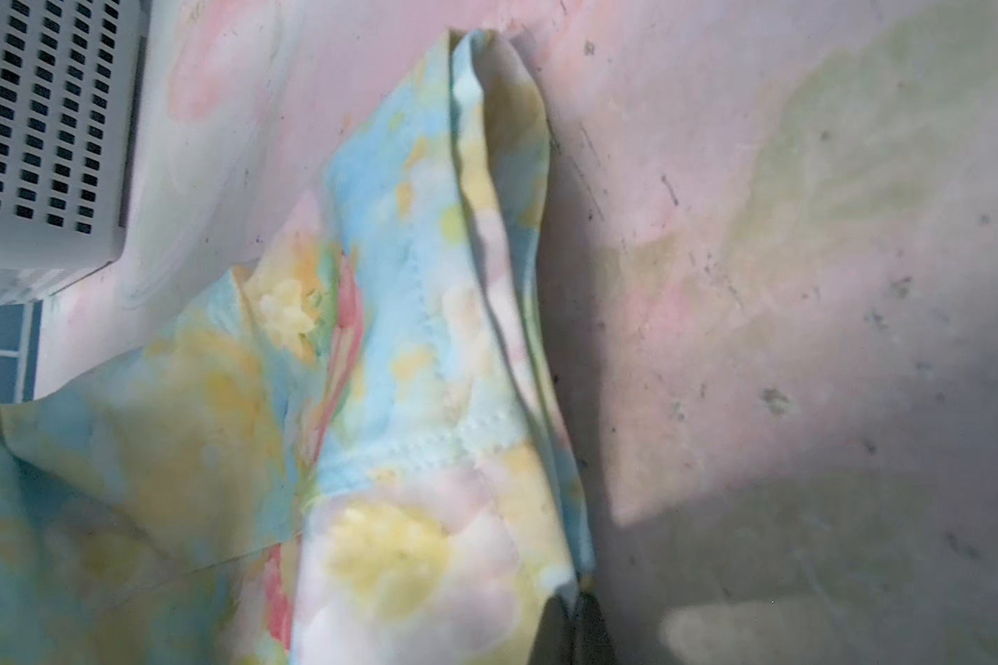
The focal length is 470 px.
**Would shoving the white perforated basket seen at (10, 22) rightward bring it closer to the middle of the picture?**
yes

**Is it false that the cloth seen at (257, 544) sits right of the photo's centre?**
yes

